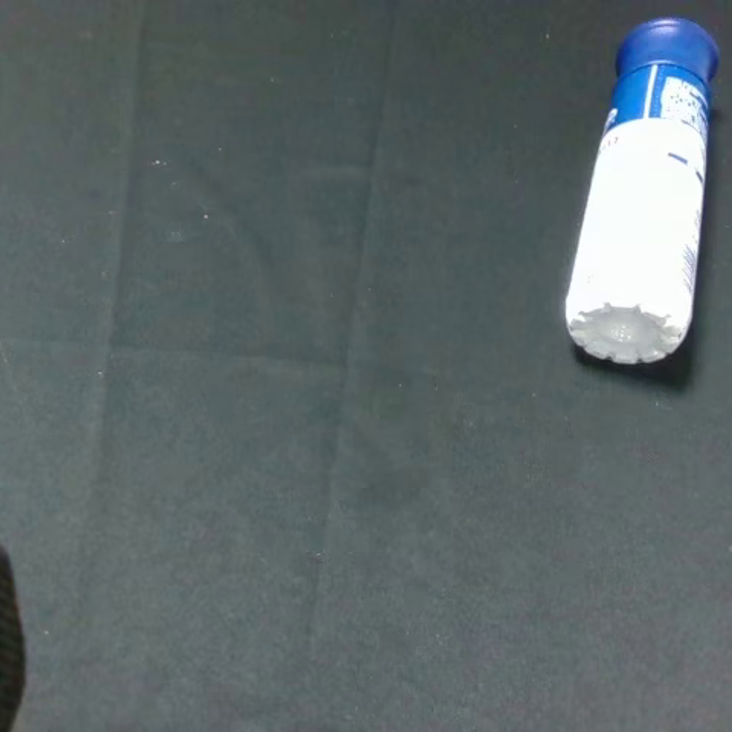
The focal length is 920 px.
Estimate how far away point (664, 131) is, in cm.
41.2
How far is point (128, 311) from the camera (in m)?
0.411
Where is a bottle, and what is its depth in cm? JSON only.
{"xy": [635, 270], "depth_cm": 37.5}
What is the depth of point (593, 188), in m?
0.421
